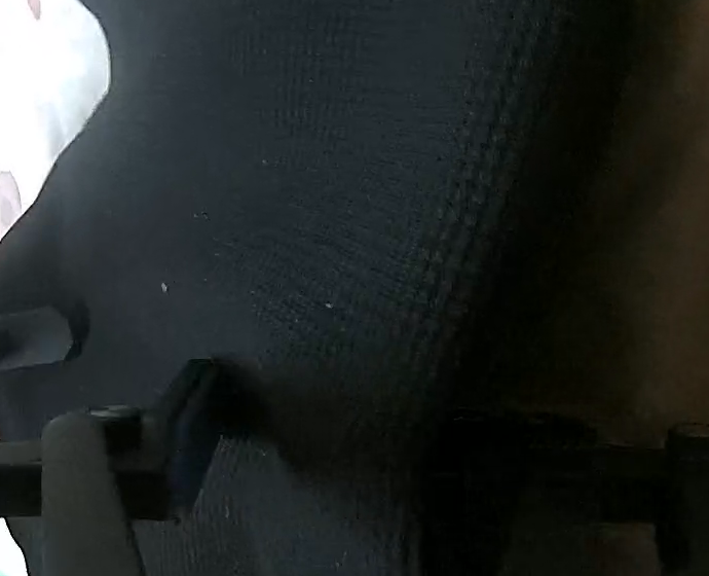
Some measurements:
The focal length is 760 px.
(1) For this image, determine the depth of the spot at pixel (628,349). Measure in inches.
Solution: I'd estimate 5.4in.
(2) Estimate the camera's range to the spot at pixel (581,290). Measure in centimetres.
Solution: 14.4cm, roughly.
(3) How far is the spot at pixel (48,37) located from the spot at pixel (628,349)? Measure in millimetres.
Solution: 370mm or so.
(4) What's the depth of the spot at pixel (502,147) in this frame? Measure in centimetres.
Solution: 8.9cm.
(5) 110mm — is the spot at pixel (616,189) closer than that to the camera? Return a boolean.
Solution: false
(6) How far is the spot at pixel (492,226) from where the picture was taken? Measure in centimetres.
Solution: The camera is 9.0cm from the spot at pixel (492,226).
